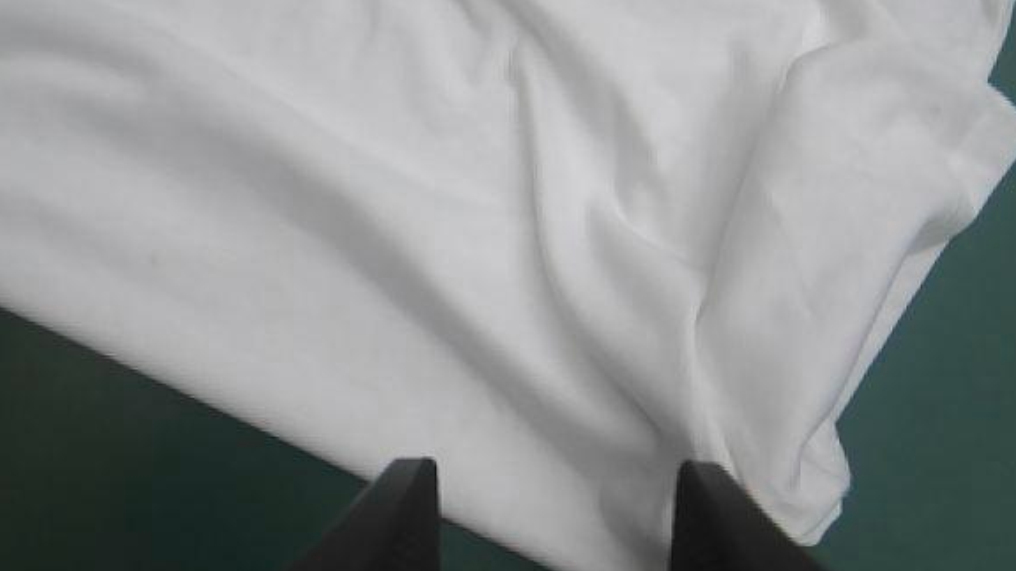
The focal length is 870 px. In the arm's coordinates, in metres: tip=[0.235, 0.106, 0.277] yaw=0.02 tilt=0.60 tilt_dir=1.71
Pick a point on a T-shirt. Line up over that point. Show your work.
T-shirt: pixel (561, 202)
Going straight down, the gripper lands at: (586, 508)
Error right in the picture ~ -0.011 m
Error up in the picture ~ 0.111 m
Picture right, in the arm's axes = (cos(yaw), sin(yaw)) = (cos(0.02), sin(0.02)) = (1.000, 0.020)
Picture up, in the arm's axes = (-sin(yaw), cos(yaw)) = (-0.020, 1.000)
Move = error right * picture right + error up * picture up = -0.011 * (1.000, 0.020) + 0.111 * (-0.020, 1.000) = (-0.013, 0.111) m
Target = tip + move = (0.235, 0.106) + (-0.013, 0.111) = (0.222, 0.217) m
Distance to move = sqrt((-0.013)**2 + 0.111**2) = 0.112 m
Lined up before the move (within 0.02 m)? 0.112 >= 0.02, so no
